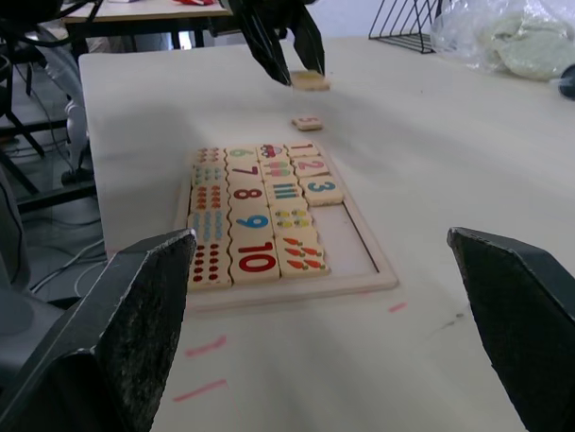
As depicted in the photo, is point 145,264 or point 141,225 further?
point 141,225

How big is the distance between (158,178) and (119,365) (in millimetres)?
278

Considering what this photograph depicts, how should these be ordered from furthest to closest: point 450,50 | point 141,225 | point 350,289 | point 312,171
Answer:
1. point 450,50
2. point 312,171
3. point 141,225
4. point 350,289

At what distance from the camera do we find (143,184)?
310 millimetres

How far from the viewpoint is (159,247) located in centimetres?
8.1

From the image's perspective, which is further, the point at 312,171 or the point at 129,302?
the point at 312,171

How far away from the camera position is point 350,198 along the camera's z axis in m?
0.29

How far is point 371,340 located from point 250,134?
0.900 ft

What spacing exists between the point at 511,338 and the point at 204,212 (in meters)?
0.23

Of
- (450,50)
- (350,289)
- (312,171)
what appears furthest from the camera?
(450,50)

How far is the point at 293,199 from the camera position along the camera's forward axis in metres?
0.29

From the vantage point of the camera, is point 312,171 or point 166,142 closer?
point 312,171

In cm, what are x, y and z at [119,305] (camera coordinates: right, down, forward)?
(-2.8, 1.5, 6.2)

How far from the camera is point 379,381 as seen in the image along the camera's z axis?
0.17 meters

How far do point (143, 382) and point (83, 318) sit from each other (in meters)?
0.02

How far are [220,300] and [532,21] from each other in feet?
2.20

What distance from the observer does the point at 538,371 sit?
2.66 inches

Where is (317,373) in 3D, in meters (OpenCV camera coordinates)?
(0.014, 0.072, 0.169)

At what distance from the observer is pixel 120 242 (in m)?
0.25

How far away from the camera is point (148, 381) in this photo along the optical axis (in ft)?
0.23

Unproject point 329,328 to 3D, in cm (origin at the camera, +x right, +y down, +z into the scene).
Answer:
(2.1, 5.7, 19.0)

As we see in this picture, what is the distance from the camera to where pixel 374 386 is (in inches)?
6.48

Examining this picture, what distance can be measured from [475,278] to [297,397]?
10.3 centimetres
